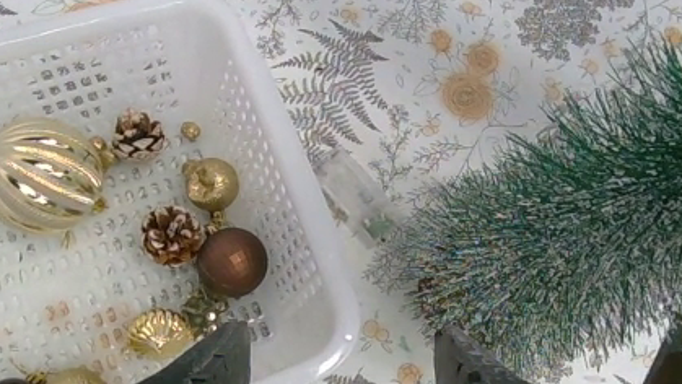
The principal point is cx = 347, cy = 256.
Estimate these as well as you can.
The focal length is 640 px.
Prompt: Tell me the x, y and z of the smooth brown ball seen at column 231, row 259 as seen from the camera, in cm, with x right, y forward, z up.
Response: (-7.6, 41.7, -0.2)

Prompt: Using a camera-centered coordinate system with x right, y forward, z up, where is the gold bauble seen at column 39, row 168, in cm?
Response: (-18.9, 38.9, 5.4)

